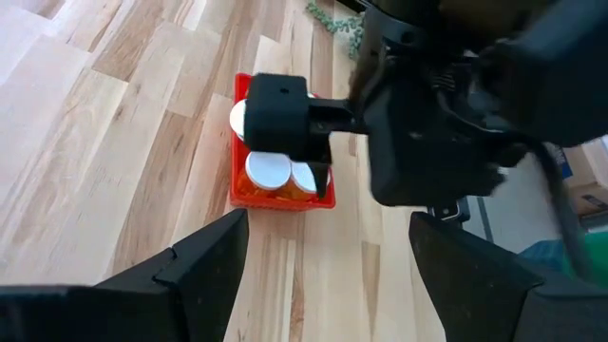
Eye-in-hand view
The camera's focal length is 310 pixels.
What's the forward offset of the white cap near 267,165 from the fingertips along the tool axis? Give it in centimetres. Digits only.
18.7
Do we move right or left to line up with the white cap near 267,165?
left
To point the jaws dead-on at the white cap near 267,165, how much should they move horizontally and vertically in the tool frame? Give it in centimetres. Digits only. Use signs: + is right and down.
-4.8, 4.0
